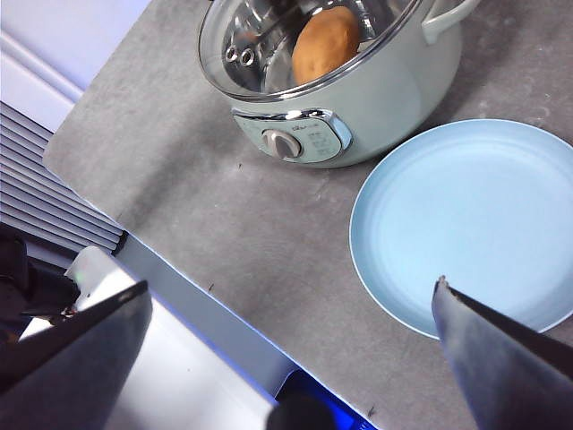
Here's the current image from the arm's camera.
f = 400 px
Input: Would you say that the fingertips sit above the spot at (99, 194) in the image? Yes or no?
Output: No
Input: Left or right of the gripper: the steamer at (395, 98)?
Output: Right
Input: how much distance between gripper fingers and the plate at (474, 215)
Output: 27.4 centimeters
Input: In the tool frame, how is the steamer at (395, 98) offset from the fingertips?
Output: Right 8.9 centimeters, then up 3.8 centimeters, then forward 24.9 centimeters
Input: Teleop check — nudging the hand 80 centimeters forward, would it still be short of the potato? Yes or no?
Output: No
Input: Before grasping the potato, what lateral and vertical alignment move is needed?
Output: Right 3.2 centimeters, then up 8.4 centimeters
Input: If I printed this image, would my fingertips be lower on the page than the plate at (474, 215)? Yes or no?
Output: Yes
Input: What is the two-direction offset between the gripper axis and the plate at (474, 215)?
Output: Right 16.0 centimeters, then down 5.8 centimeters
